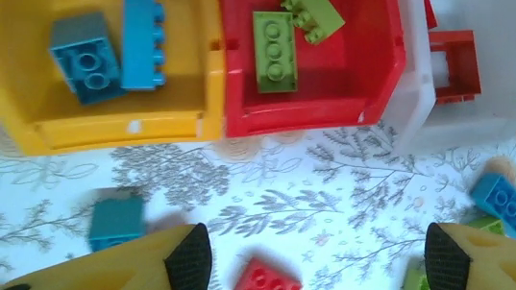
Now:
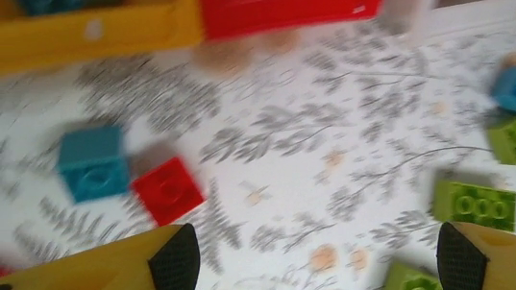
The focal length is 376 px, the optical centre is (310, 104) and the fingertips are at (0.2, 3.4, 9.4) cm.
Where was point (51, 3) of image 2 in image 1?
[100, 90]
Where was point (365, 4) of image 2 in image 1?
[366, 117]
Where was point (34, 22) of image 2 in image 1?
[87, 118]
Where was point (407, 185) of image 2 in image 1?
[382, 270]
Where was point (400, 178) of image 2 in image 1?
[377, 262]
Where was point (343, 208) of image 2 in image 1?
[323, 285]
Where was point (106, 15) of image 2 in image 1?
[146, 116]
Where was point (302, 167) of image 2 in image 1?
[292, 245]
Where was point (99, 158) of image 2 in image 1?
[123, 233]
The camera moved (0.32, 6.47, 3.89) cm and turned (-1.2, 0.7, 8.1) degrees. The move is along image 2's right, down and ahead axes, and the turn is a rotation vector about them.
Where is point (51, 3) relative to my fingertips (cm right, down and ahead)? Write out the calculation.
Same point in image 1: (100, 90)
Lens distortion: small
With the camera's turn undone = (100, 90) rotated by (1.2, -0.7, -8.1) degrees = (93, 112)
Shift in y = 112 − 3 = 109 px
Pixels from centre = 112 − 104 = 8 px
Depth = (focal length × move down − pixels from centre × move ahead) / shift = (376 × 6.47 − 8 × 3.89) / 109 = (2432.72 − 31.12) / 109 = 2401.6 / 109 = 22.0 cm
Right of the camera ≈ -15.4 cm
Down from the camera ≈ -6.0 cm
From the fingertips = (right, down, depth) − fingertips = (-15.4, -6.0, 22.0) − (0.2, 3.4, 9.4) = (-15.6, -9.4, 12.6) cm
Would closing now pinch that exact spot? no
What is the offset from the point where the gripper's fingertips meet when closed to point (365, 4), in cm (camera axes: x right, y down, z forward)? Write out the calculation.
Same point in image 1: (366, 117)
Lens distortion: small
With the camera's turn undone = (366, 117) rotated by (1.2, -0.7, -8.1) degrees = (362, 101)
Shift in y = 101 − 4 = 97 px
Pixels from centre = 101 − 104 = -3 px
Depth = (focal length × move down − pixels from centre × move ahead) / shift = (376 × 6.47 − (-3) × 3.89) / 97 = (2432.72 − (-11.67)) / 97 = 2444.39 / 97 = 25.2 cm
Right of the camera = (x − centre x) × depth / focal length = (365 − 310) × 25.2 / 376 = 3.7 cm
Down from the camera = (y − centre y) × depth / focal length = (4 − 104) × 25.2 / 376 = -6.7 cm
From the fingertips = (right, down, depth) − fingertips = (3.7, -6.7, 25.2) − (0.2, 3.4, 9.4) = (3.5, -10.1, 15.8) cm
Would closing now pinch that exact spot? no
